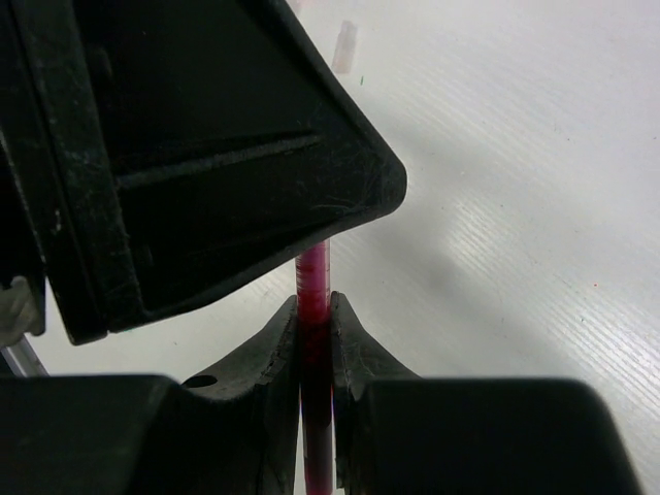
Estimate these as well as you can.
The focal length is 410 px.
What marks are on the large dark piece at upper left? Light scuffs and scratches
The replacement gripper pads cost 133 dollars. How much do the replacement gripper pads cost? 133 dollars
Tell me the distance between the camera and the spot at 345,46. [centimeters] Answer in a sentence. The spot at 345,46 sits about 26.9 centimeters away.
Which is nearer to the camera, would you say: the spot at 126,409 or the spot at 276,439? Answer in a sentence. The spot at 126,409 sits closer.
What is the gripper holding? A thin pinkish-red stick-like object
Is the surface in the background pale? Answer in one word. Yes
